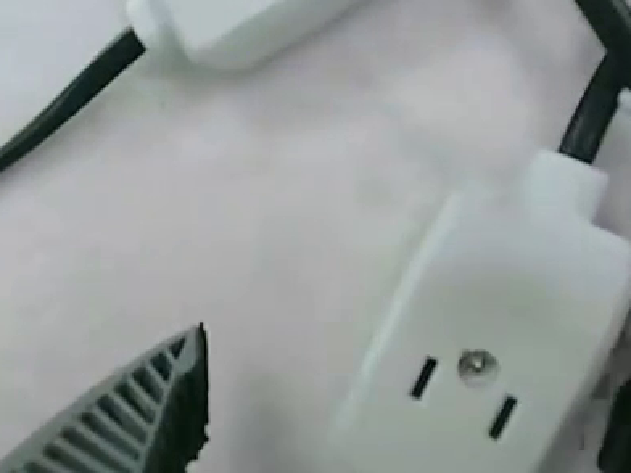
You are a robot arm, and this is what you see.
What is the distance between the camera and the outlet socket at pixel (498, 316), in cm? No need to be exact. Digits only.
11
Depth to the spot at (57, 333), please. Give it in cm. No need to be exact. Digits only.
14
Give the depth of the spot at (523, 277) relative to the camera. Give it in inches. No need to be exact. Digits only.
4
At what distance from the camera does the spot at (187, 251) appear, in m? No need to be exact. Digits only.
0.13
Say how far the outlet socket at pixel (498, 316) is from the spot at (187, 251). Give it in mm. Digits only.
57
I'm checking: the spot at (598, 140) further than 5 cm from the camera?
yes
